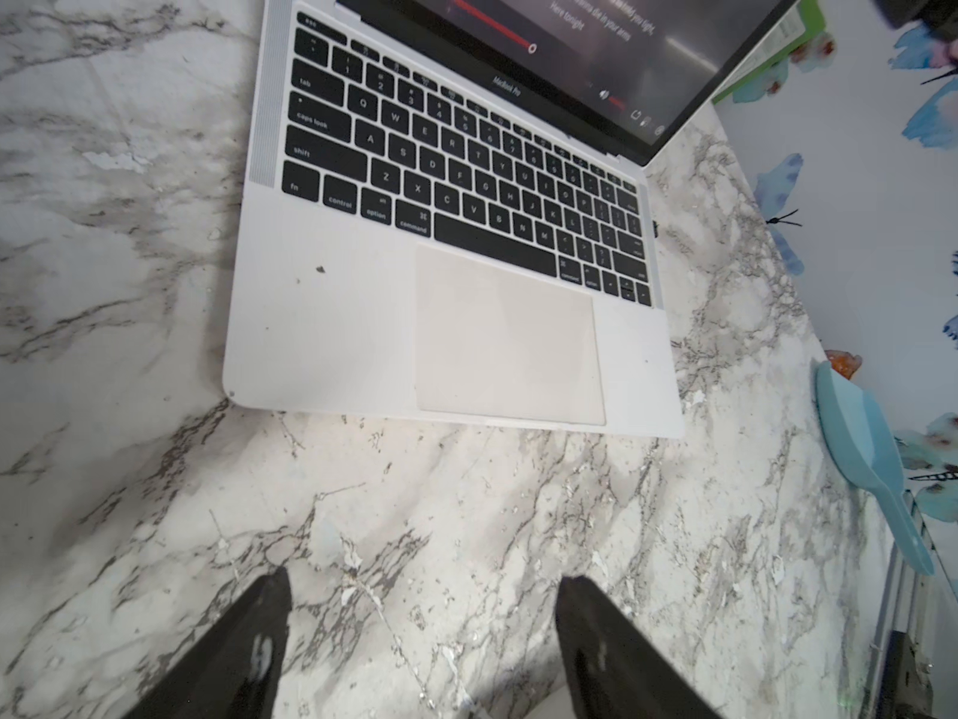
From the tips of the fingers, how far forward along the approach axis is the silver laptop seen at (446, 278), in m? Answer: about 0.156m
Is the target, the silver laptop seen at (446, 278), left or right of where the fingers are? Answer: right
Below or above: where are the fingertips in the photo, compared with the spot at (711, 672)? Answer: above
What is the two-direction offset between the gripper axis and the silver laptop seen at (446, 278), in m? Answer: 0.014m to the right, 0.028m up
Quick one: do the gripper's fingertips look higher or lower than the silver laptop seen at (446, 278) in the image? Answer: lower
